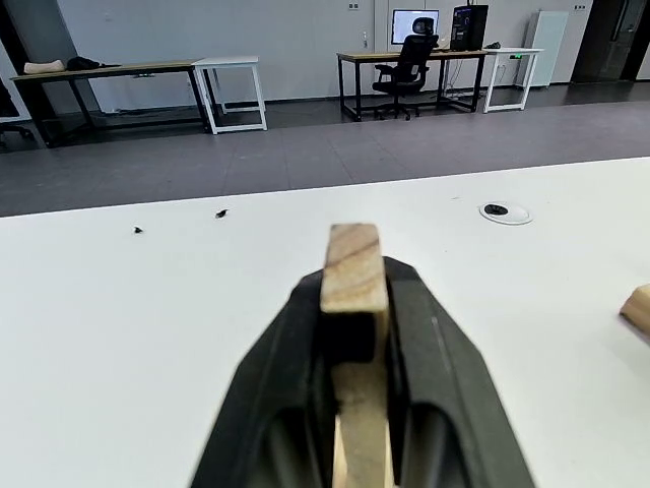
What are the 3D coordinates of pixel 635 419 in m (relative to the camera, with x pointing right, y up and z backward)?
(0.172, -0.091, -0.172)

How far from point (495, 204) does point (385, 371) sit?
0.365 m

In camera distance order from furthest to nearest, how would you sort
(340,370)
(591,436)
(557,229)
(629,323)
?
(557,229) → (629,323) → (591,436) → (340,370)

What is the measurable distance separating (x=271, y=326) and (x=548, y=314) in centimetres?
24.5

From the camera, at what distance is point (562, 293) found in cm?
25.3

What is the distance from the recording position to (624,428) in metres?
0.168

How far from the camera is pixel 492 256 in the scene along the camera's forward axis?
0.294 m

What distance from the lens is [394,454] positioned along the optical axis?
6.2cm

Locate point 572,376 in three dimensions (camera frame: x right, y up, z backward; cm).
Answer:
(15.0, -7.4, -19.4)

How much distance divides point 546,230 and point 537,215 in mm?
33

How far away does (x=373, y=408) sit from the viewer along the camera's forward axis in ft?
0.247

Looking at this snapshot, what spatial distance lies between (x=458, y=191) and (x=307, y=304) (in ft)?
1.256

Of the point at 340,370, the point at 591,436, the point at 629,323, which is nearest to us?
the point at 340,370

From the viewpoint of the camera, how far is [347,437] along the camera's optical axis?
84 mm

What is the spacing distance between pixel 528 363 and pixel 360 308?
0.194 m

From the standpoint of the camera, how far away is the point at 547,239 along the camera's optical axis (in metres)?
0.316

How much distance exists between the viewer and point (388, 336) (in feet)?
0.212

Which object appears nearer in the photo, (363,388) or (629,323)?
(363,388)

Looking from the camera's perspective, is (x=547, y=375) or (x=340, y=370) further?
(x=547, y=375)

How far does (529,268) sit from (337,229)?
26.3 cm

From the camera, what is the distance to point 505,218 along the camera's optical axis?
1.141ft

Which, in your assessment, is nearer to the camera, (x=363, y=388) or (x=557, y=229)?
(x=363, y=388)

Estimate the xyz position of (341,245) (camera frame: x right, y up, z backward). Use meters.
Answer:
(0.002, 0.004, -0.077)
